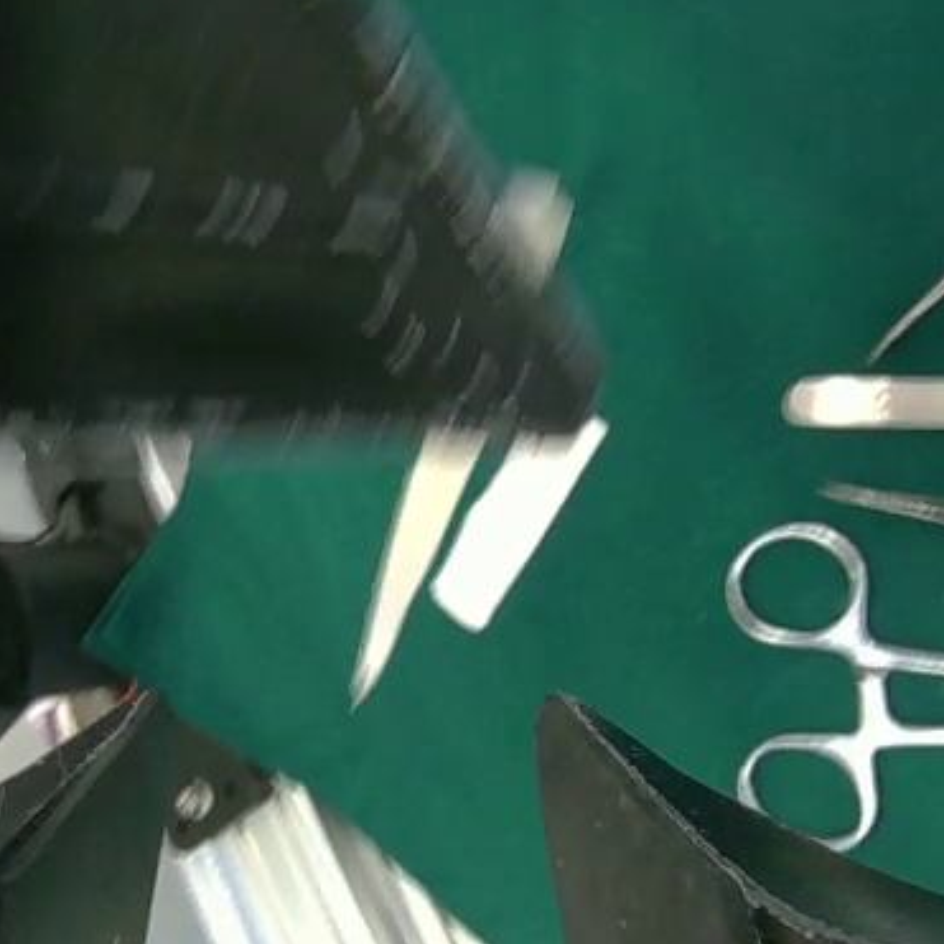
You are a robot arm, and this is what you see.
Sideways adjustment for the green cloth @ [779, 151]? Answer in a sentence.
Lining my fingers up with the green cloth takes a sideways move of 9.4 cm to the right.
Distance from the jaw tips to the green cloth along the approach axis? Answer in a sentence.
In the pointing direction, the distance still to close between the jaws and the green cloth is 13.5 cm.
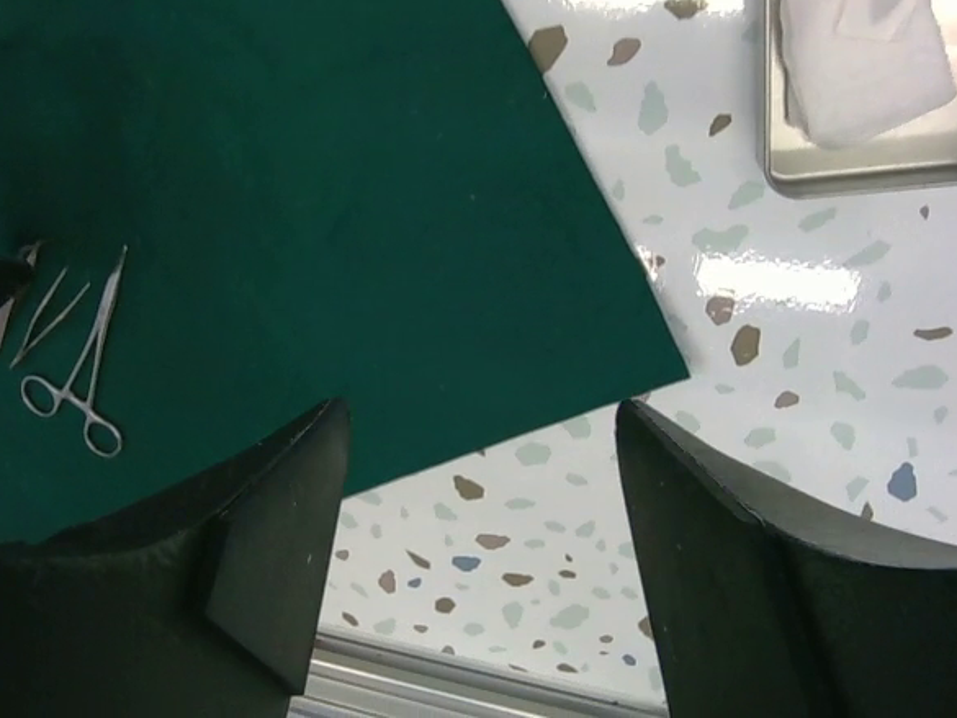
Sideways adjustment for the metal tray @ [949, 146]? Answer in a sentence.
Lining my fingers up with the metal tray @ [949, 146] takes a sideways move of 17.7 cm to the right.
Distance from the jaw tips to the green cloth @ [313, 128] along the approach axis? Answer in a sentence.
In the pointing direction, the distance still to close between the jaws and the green cloth is 18.0 cm.
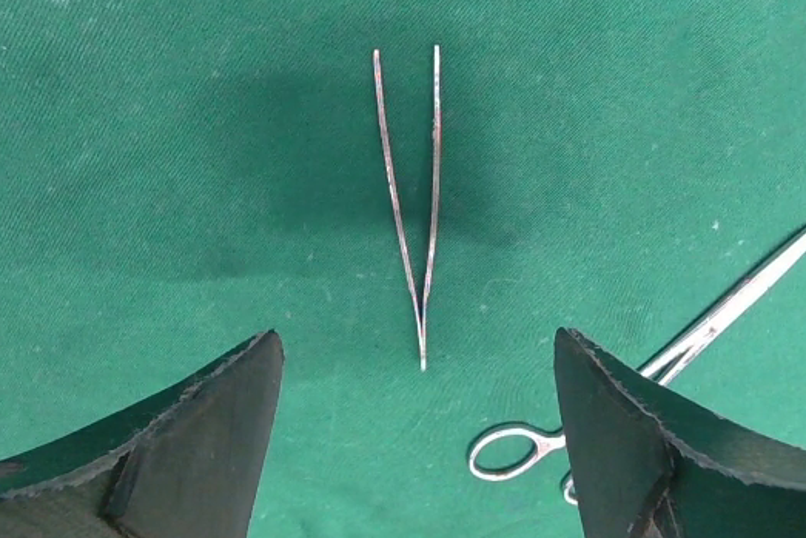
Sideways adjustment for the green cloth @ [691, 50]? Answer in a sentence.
Lining my fingers up with the green cloth takes a sideways move of 6.7 cm to the right.
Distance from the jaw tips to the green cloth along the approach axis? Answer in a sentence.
In the pointing direction, the distance still to close between the jaws and the green cloth is 5.0 cm.
